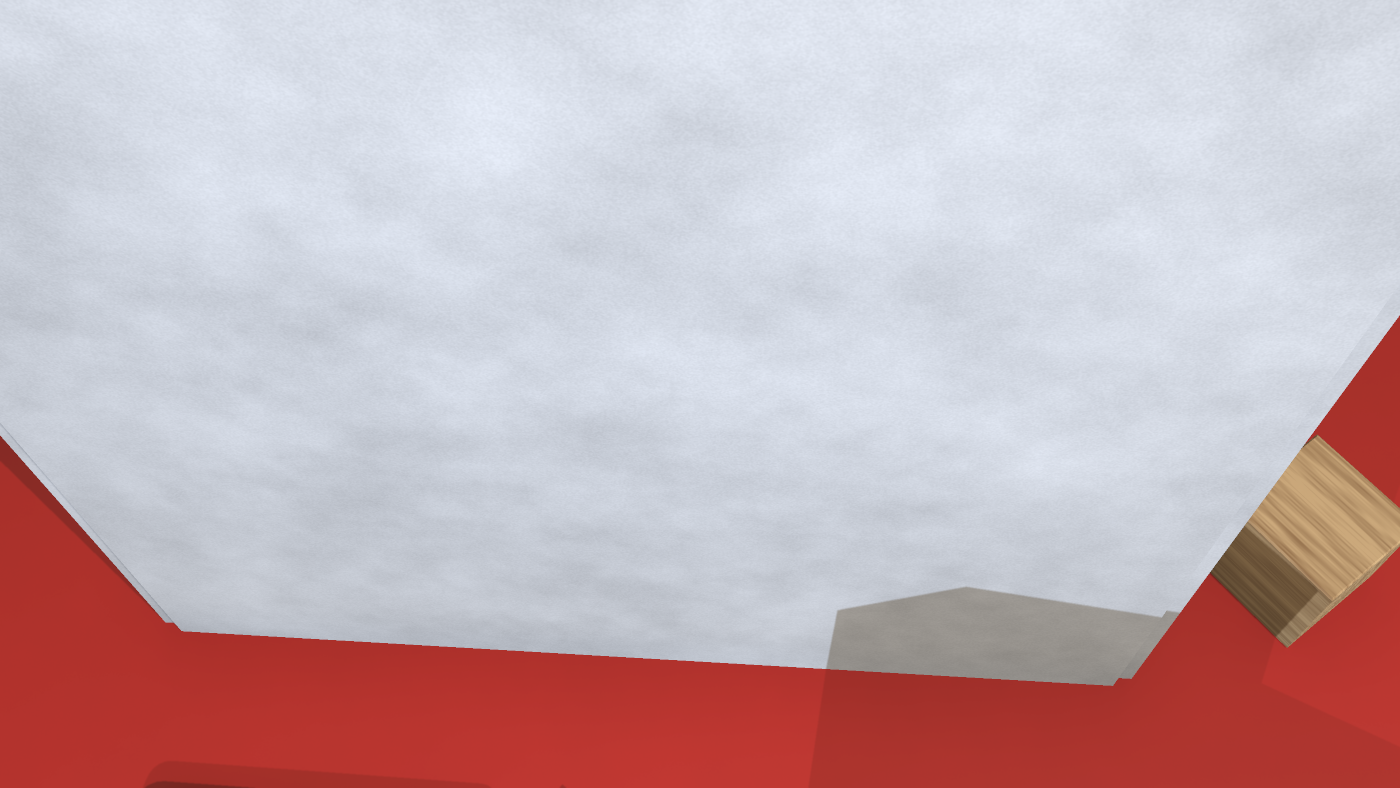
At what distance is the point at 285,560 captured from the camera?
21.28 inches

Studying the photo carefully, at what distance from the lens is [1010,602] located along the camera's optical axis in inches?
20.89

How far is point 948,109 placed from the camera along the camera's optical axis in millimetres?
306

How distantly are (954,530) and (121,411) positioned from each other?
26.7 cm

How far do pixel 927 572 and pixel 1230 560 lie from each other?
168mm

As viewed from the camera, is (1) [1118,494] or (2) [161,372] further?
(1) [1118,494]

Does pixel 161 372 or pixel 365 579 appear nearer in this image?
pixel 161 372

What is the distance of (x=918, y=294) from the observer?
0.365 metres

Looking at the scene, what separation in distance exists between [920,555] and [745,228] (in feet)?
0.631

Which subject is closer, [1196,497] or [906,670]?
[1196,497]

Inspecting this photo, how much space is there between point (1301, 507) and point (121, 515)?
0.449 m

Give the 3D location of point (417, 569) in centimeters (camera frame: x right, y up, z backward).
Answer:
(-10.5, -6.5, -54.0)

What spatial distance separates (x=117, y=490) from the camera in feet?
1.629

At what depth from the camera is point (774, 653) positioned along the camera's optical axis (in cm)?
59.2

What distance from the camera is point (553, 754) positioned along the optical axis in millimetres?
587

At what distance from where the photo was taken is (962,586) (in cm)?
52.1

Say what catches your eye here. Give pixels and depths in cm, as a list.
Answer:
- block [1309, 542]: 57.3 cm

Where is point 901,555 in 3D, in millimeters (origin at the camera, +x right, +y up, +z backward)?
(69, -56, -501)
